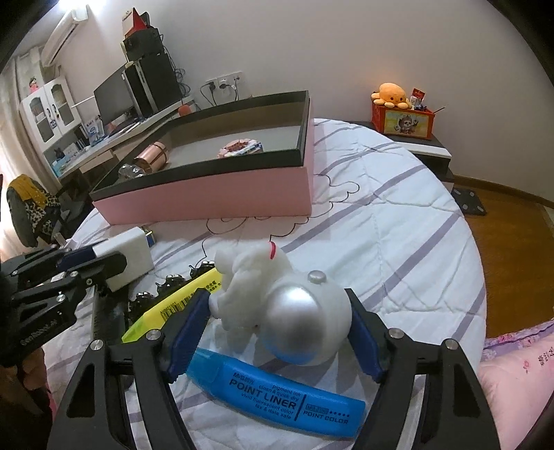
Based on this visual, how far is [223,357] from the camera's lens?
0.100 m

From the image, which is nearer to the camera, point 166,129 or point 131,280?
point 131,280

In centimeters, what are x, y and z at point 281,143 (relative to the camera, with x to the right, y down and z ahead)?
(1.2, -13.0, 27.5)

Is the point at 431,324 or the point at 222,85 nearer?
the point at 431,324

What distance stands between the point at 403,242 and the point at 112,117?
74.25 inches

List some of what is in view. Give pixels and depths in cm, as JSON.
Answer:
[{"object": "blue marker", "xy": [277, 395], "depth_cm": 8.1}, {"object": "white toy", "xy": [287, 312], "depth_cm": 8.1}]

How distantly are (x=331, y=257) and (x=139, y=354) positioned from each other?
12.5 cm

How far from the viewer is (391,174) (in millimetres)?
188

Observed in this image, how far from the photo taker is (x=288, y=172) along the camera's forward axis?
0.484ft

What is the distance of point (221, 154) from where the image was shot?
23.2cm

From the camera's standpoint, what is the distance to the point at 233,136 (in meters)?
0.331

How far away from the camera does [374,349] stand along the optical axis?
6.4cm

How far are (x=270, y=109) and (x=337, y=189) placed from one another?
0.720 ft

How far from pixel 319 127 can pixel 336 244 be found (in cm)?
23.0

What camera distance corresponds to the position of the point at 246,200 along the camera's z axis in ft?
0.570

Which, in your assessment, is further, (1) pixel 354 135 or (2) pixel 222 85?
(2) pixel 222 85

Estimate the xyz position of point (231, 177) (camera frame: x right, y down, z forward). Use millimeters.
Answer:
(-32, -46, 159)

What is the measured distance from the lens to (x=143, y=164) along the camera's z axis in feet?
0.873
